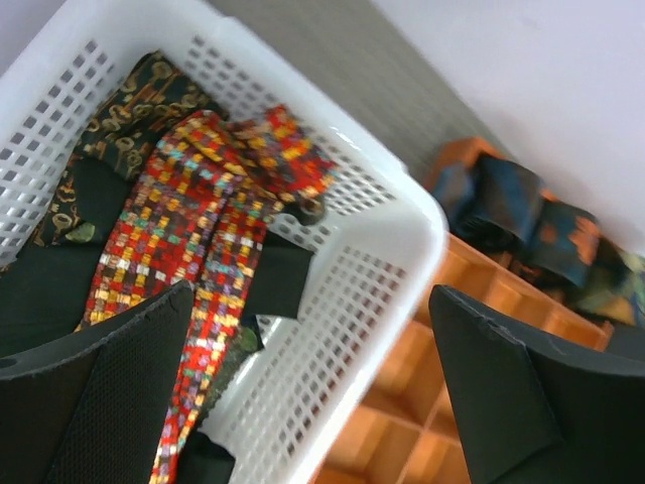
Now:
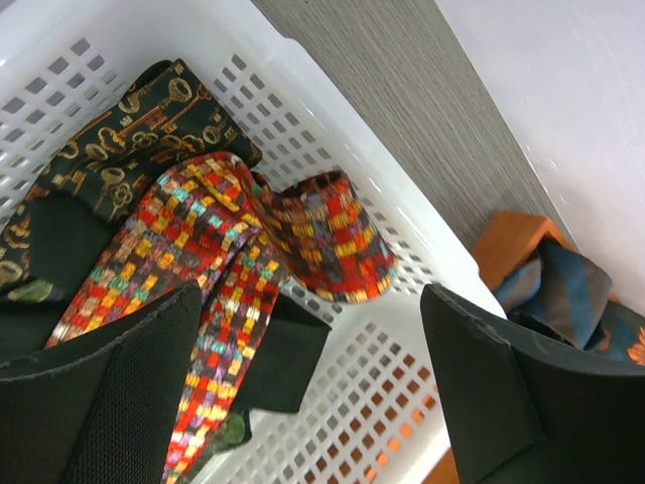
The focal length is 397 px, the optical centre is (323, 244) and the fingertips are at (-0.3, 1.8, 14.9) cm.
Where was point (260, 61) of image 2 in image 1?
[211, 36]
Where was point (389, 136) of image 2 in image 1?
[337, 93]
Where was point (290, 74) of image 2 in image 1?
[234, 41]
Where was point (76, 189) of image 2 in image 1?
[100, 154]
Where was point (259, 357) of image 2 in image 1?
[258, 274]
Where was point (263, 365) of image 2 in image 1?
[262, 280]
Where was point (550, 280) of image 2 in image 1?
[488, 185]
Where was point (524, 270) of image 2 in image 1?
[462, 179]
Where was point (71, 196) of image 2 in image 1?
[97, 160]
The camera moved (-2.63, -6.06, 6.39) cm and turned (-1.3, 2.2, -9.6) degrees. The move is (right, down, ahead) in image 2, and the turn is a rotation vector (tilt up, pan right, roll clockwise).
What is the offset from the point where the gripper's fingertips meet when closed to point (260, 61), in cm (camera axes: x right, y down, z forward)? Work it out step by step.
Same point in image 1: (211, 36)
Lens distortion: small
With the camera's turn undone = (211, 36) rotated by (1.3, -2.2, 9.6) degrees = (231, 5)
Disparity in y = 5 − 61 = -56 px
Pixels from centre = 5 − 244 = -239 px
Depth = (focal length × move down − pixels from centre × move ahead) ÷ disparity = (397 × (-6.06) − (-239) × 6.39) ÷ (-56) = (-2405.82 − (-1527.21)) ÷ (-56) = -878.61 ÷ (-56) = 15.7 cm
Right of the camera = (x − centre x) × depth ÷ focal length = (260 − 323) × 15.7 ÷ 397 = -2.5 cm
Down from the camera = (y − centre y) × depth ÷ focal length = (61 − 244) × 15.7 ÷ 397 = -7.2 cm
Offset = (right, down, depth) − fingertips = (-2.5, -7.2, 15.7) − (-0.3, 1.8, 14.9) = (-2.2, -9.0, 0.8) cm
Would closing now pinch that exact spot? no
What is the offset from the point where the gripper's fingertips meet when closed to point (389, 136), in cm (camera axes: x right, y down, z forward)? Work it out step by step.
Same point in image 1: (337, 93)
Lens distortion: small
With the camera's turn undone = (337, 93) rotated by (1.3, -2.2, 9.6) degrees = (348, 86)
Disparity in y = 86 − 136 = -50 px
Pixels from centre = 86 − 244 = -158 px
Depth = (focal length × move down − pixels from centre × move ahead) ÷ disparity = (397 × (-6.06) − (-158) × 6.39) ÷ (-50) = (-2405.82 − (-1009.62)) ÷ (-50) = -1396.2 ÷ (-50) = 27.9 cm
Right of the camera = (x − centre x) × depth ÷ focal length = (389 − 323) × 27.9 ÷ 397 = 4.6 cm
Down from the camera = (y − centre y) × depth ÷ focal length = (136 − 244) × 27.9 ÷ 397 = -7.6 cm
Offset = (right, down, depth) − fingertips = (4.6, -7.6, 27.9) − (-0.3, 1.8, 14.9) = (4.9, -9.4, 13.0) cm
Would closing now pinch that exact spot? no
